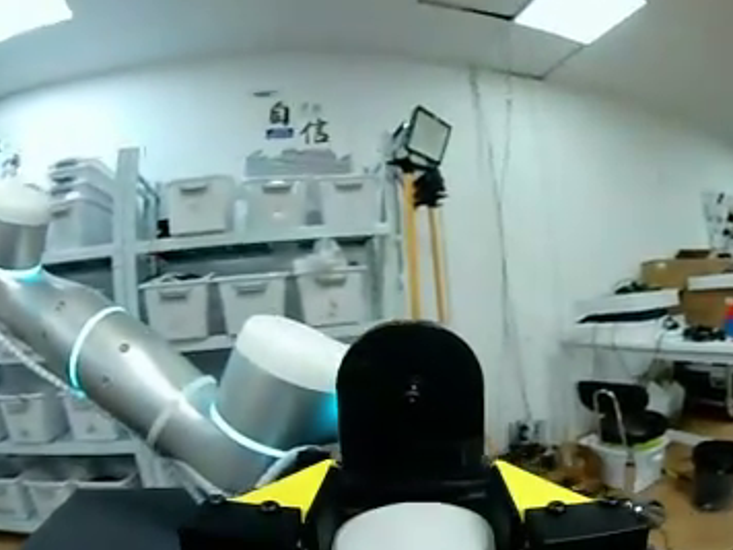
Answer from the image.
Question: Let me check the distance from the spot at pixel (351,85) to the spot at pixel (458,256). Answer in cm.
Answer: 119.2 cm

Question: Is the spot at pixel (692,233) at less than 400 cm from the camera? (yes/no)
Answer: yes

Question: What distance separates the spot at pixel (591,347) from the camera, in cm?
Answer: 194.2 cm

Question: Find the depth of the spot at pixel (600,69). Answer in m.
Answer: 2.462 m

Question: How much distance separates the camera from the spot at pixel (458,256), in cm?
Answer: 239.0 cm

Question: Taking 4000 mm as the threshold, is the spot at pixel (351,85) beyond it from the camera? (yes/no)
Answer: no

